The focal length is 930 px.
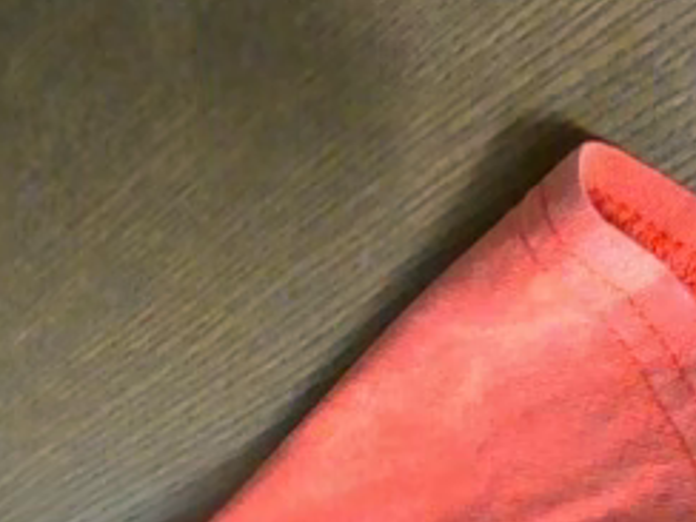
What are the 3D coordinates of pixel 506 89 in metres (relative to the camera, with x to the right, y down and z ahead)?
(0.029, -0.031, 0.166)

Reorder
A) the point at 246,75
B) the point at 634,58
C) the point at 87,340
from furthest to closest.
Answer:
the point at 87,340 > the point at 246,75 > the point at 634,58

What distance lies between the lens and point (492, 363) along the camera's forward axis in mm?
179

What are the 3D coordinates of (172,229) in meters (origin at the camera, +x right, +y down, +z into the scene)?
(-0.037, -0.007, 0.197)

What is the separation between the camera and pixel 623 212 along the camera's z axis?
16.0 centimetres

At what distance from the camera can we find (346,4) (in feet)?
0.553

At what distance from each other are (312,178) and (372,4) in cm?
3.6

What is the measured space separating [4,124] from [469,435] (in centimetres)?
11.8

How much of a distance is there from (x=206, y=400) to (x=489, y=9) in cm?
10.7

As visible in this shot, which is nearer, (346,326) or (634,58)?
(634,58)

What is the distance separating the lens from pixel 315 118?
0.179m

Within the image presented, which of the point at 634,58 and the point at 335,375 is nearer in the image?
the point at 634,58

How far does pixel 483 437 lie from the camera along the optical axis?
0.609 ft

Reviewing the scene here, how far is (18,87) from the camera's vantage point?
0.195 m

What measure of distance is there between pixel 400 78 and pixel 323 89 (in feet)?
0.050

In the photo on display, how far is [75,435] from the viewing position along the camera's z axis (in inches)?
8.94

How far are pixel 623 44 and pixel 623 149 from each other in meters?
0.019

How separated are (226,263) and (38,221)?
4.5 cm

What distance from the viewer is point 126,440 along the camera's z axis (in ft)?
0.730

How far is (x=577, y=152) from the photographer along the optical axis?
161 mm

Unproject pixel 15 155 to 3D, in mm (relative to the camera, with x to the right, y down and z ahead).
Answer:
(-72, -23, 202)

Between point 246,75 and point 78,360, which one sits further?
point 78,360

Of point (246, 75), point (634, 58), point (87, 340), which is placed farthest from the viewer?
point (87, 340)
